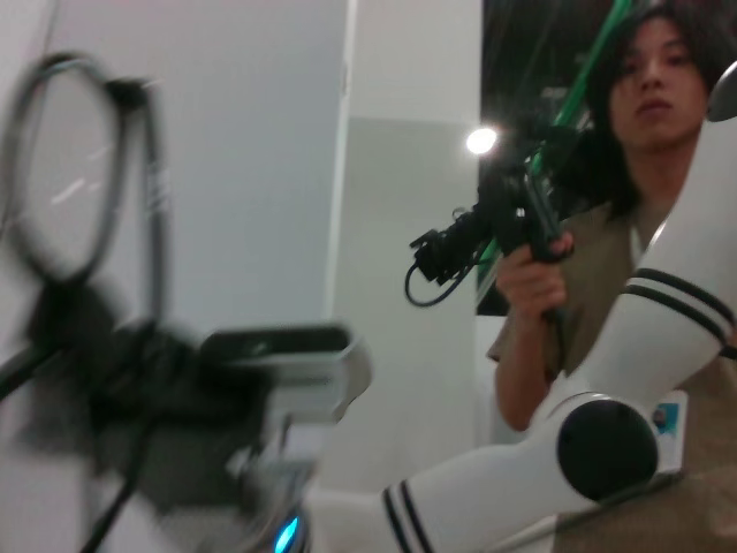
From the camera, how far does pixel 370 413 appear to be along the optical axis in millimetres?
1775

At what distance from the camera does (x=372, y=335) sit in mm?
1867

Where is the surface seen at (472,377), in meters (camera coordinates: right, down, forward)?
(0.290, 0.254, 1.823)

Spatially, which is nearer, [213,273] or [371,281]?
[213,273]

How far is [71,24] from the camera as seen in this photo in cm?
92.2

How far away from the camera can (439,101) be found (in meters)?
2.133

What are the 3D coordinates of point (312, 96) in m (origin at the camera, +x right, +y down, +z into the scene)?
(-0.061, -0.233, 0.892)

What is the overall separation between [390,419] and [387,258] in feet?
1.498

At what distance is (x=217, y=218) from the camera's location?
0.843 meters

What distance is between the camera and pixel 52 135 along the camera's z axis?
2.855ft

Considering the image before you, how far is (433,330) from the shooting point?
1875 mm

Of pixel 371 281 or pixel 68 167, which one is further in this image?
pixel 371 281

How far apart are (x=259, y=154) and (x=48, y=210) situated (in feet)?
0.842

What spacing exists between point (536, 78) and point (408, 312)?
10.306ft

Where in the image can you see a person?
(598,173)

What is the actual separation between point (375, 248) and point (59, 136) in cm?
118.3

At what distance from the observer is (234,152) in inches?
34.18

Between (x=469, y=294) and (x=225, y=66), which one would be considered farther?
(x=469, y=294)
